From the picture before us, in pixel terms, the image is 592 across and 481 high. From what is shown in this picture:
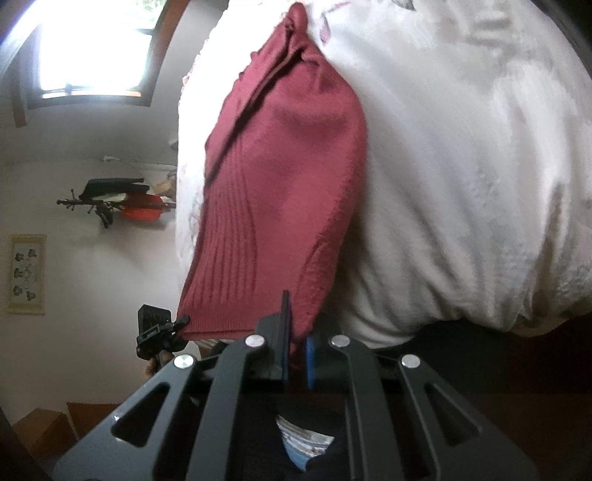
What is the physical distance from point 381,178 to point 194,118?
106.5cm

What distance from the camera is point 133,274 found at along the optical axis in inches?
78.02

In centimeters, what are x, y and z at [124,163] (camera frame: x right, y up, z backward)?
(-216.5, 100.2, -212.3)

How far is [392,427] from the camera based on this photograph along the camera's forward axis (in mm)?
40

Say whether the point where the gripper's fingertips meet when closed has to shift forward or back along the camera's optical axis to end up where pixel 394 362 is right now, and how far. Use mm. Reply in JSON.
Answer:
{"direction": "back", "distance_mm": 59}

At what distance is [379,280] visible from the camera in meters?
0.185

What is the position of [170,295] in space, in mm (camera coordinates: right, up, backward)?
(-1398, -579, -2182)

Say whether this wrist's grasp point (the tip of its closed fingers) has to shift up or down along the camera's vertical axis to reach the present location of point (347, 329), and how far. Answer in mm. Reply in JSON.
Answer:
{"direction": "down", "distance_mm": 51}

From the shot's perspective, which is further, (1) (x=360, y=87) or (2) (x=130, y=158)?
(2) (x=130, y=158)

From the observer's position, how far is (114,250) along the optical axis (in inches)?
74.32

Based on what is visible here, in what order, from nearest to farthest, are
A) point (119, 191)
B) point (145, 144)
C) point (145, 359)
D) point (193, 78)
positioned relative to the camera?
point (145, 359) → point (193, 78) → point (119, 191) → point (145, 144)

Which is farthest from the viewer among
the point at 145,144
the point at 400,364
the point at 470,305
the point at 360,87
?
the point at 145,144

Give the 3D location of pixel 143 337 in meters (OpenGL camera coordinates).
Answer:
(-0.313, -0.193, -0.355)

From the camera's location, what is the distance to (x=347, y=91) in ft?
0.594

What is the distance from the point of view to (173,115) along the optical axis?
6.376 feet

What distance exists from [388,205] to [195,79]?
1411 mm

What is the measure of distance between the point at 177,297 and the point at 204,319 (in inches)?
88.51

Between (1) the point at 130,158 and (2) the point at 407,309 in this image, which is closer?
(2) the point at 407,309

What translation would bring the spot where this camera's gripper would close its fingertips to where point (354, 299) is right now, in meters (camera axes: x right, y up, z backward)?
(0.053, -0.016, -0.074)

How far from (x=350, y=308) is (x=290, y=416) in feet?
1.089

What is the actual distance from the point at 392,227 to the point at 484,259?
8.1 cm

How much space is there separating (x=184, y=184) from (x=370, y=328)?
3.196 ft

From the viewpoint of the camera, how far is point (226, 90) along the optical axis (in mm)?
582

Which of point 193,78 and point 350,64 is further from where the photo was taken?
point 193,78

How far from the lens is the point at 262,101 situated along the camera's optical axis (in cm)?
31.4

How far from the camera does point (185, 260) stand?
78.9cm

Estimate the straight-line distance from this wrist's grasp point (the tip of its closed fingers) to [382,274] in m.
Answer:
0.090
